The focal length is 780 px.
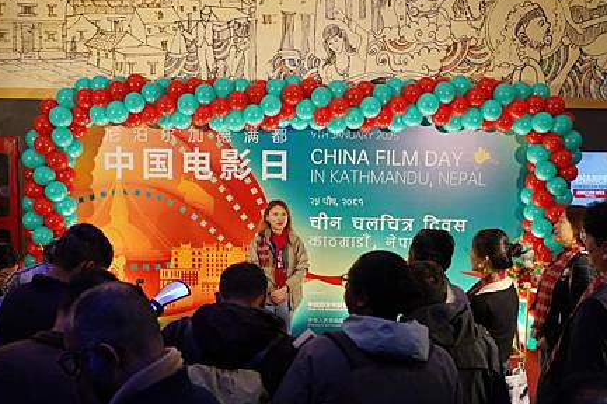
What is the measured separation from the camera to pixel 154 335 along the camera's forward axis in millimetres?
2000

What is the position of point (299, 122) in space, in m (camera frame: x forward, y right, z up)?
(7.34, -0.04, 0.75)

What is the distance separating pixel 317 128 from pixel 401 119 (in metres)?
0.79

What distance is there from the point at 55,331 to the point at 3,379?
9.3 inches

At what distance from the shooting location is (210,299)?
7.73m

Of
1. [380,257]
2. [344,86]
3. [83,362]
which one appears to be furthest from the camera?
[344,86]

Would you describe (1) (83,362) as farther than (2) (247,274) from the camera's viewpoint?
No

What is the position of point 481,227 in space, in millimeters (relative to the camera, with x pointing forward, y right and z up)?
(7633, 1746, -255)

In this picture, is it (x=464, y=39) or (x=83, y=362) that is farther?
(x=464, y=39)

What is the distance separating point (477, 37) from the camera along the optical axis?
329 inches

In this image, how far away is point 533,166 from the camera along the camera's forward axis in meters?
7.35

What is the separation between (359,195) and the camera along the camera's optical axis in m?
7.74

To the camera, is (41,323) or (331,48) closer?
(41,323)

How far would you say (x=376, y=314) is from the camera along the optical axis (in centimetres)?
252

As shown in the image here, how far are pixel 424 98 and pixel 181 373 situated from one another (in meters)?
5.61

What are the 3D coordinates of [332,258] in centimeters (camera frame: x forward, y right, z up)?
(778, 29, -57)

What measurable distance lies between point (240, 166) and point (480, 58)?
9.42 ft

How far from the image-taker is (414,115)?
726 centimetres

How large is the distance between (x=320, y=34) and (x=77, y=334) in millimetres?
6782

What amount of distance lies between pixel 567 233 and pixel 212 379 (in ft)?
9.73

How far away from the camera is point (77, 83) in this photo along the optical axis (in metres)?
7.40

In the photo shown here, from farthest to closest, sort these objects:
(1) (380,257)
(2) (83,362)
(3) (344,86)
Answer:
(3) (344,86), (1) (380,257), (2) (83,362)

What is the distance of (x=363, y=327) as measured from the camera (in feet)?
7.86
